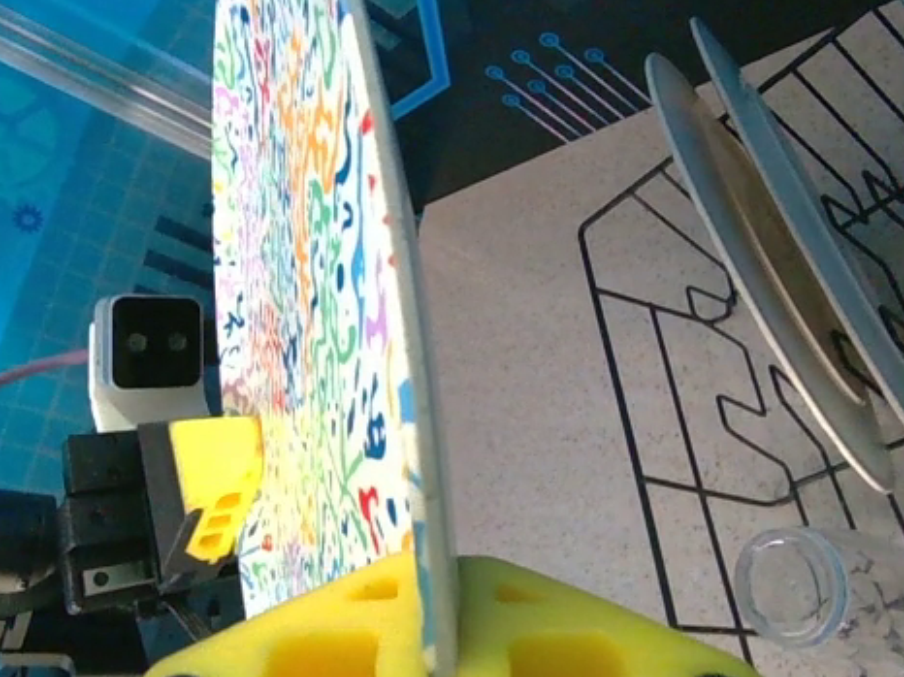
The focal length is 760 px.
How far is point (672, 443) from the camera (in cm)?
56.9
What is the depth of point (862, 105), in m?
0.538
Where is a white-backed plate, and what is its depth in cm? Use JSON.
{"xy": [763, 258], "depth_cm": 31.9}
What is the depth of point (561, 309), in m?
0.723
